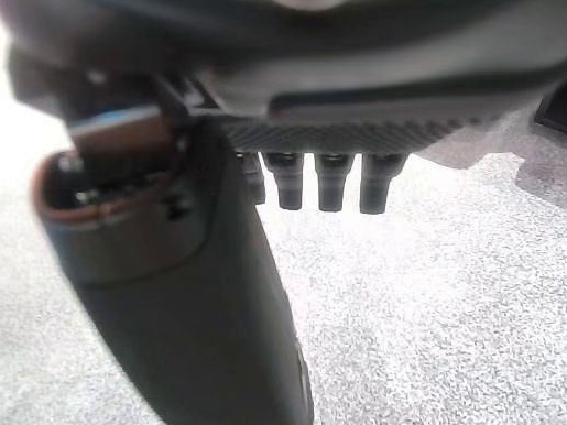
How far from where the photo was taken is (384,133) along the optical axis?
8.0 centimetres

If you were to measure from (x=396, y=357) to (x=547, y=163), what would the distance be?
16.40 inches

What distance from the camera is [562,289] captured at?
1.307 feet

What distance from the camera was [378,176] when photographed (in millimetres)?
135

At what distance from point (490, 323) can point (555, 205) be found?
226 millimetres

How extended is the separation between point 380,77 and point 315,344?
1.425ft

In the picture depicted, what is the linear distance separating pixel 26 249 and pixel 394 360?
74.0cm

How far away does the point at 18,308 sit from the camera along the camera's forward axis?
0.621 meters

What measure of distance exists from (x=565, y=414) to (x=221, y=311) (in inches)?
17.89

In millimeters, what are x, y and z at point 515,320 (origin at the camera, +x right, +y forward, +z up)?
(292, 390, -136)

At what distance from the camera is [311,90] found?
5.6 cm

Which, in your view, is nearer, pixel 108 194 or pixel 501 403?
pixel 108 194

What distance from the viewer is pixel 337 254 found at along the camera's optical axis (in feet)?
1.696

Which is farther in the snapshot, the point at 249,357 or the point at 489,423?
the point at 489,423

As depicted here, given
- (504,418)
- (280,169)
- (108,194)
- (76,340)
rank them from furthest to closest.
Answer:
(76,340) > (504,418) > (280,169) > (108,194)

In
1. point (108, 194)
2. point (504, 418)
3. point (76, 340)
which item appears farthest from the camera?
point (76, 340)

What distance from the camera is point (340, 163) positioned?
0.441 feet

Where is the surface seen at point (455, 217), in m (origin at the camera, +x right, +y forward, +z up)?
(0.273, 0.507, -0.007)

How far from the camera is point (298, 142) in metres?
0.084

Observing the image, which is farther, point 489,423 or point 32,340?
point 32,340

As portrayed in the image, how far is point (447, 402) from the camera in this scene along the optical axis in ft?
1.171

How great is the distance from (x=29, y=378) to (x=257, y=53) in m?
0.676

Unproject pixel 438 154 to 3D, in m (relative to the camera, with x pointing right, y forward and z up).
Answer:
(0.288, 0.601, 0.107)
